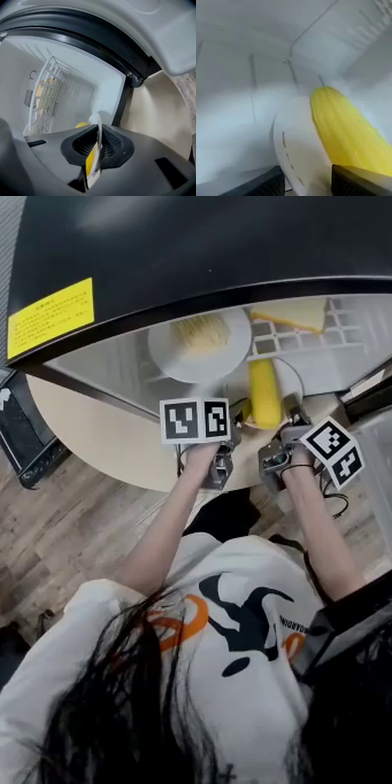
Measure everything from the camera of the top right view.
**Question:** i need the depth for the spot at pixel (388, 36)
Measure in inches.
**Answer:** Somewhere near 9 inches.

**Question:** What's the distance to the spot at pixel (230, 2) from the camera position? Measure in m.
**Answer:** I'd say 0.15 meters.

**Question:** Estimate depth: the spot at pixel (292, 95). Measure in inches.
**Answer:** Maybe 7 inches.

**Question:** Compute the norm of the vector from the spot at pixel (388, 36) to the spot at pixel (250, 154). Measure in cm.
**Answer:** Best guess: 32 centimeters.

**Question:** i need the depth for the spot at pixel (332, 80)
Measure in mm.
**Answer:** Somewhere near 273 millimeters.

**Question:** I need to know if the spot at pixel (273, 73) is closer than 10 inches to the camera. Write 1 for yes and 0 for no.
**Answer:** 1

